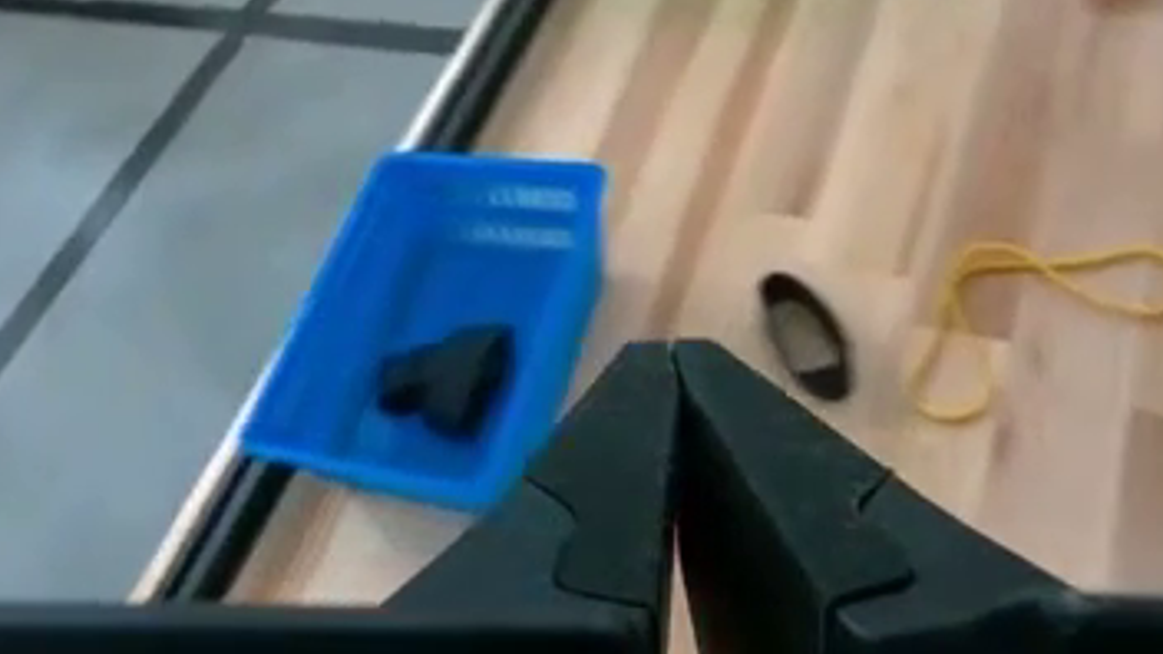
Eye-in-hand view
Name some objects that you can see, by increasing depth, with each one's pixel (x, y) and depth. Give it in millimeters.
black object: [824, 368]; 410 mm
black object: [454, 384]; 444 mm
blue plastic bin: [431, 246]; 510 mm

